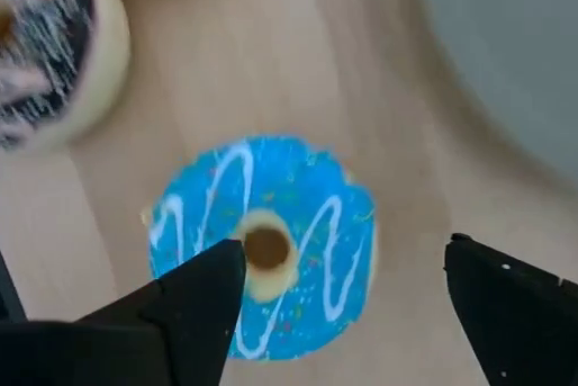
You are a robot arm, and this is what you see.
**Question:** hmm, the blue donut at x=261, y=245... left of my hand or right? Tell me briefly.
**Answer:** Easy: left.

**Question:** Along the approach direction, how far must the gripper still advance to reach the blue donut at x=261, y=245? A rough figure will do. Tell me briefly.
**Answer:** Roughly 1 centimeter.

